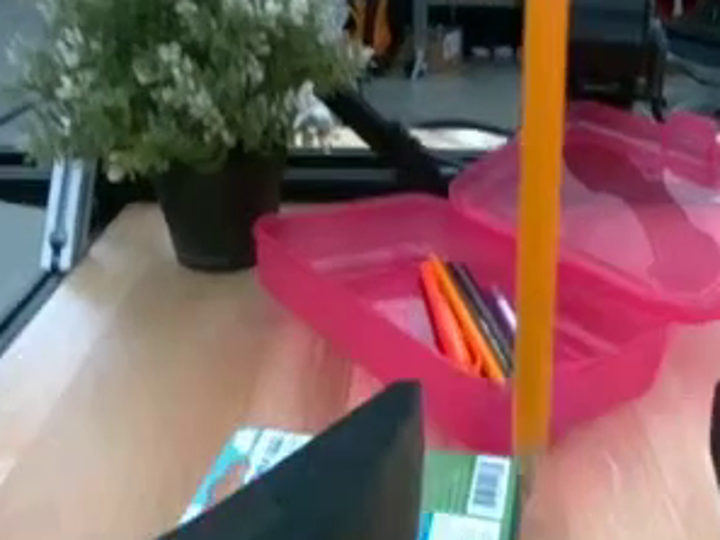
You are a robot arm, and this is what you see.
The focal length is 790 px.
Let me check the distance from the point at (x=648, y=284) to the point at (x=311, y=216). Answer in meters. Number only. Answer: 0.204
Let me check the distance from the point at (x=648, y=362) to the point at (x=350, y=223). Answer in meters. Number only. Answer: 0.208
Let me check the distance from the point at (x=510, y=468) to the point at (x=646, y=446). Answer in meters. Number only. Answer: 0.086
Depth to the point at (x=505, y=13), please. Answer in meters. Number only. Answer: 3.987
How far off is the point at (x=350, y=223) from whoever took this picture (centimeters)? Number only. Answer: 49.8
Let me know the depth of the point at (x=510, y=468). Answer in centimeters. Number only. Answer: 29.9
